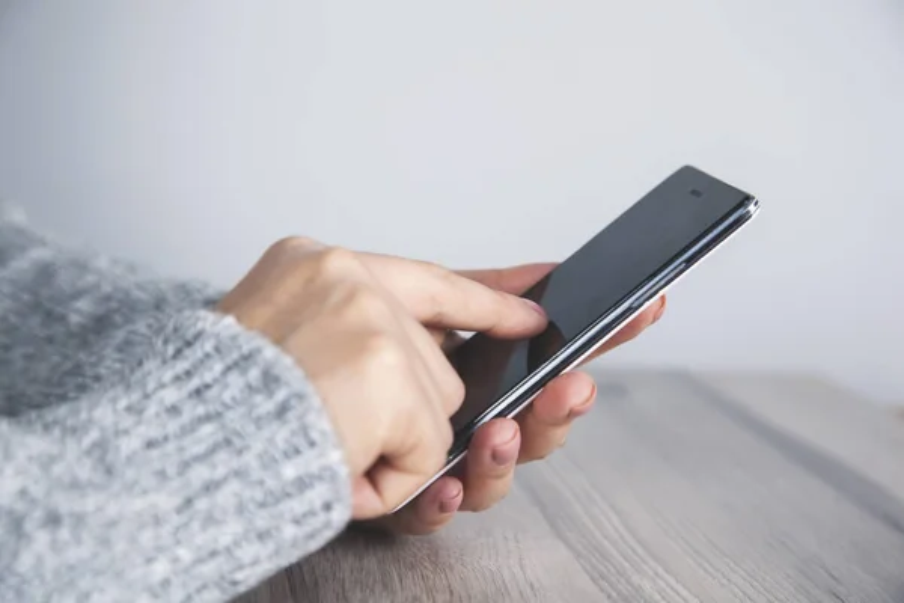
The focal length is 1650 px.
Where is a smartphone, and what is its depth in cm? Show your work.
Position in the image: (595, 296)
Edges: (397, 510), (728, 184)
Apparent size = √((728 − 397)² + (510 − 184)²) = 465 px
Actual size ≈ 13.3 cm
Distance from the camera = focal length × actual size / apparent size = 1650 × 13.3 / 465 = 47.2 cm
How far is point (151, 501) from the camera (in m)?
0.37
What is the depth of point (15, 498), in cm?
36.2
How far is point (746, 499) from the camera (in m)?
0.53
